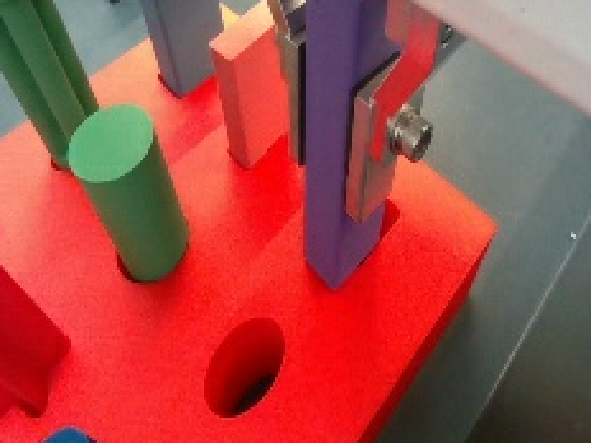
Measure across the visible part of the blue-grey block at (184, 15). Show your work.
True span: about 3.9 cm
Endpoints: (149, 26), (218, 6)
Span in pixels = sqrt((218 - 149)^2 + (26 - 6)^2) = 72 px
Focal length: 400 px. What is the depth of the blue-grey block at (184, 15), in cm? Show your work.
Distance from the camera = focal length * true span / span in pixels = 400 * 3.9 / 72 = 21.7 cm
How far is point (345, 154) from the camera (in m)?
0.133
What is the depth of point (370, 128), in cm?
11.9
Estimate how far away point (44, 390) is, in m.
0.159
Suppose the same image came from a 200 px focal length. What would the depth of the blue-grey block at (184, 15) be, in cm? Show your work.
Distance from the camera = focal length * true span / span in pixels = 200 * 3.9 / 72 = 10.8 cm
